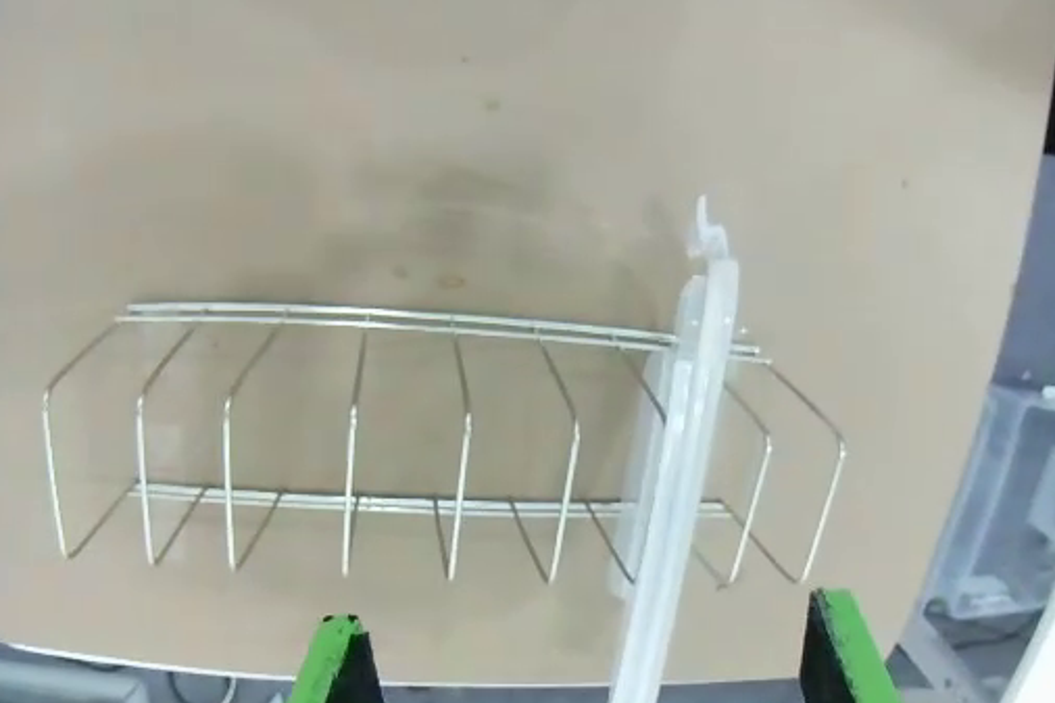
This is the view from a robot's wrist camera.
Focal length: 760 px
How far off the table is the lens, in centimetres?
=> 33.1 cm
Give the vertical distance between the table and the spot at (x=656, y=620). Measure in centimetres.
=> 15.7 cm
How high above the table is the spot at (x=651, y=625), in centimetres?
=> 15.6 cm
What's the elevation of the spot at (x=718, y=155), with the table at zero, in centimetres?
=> 0.0 cm
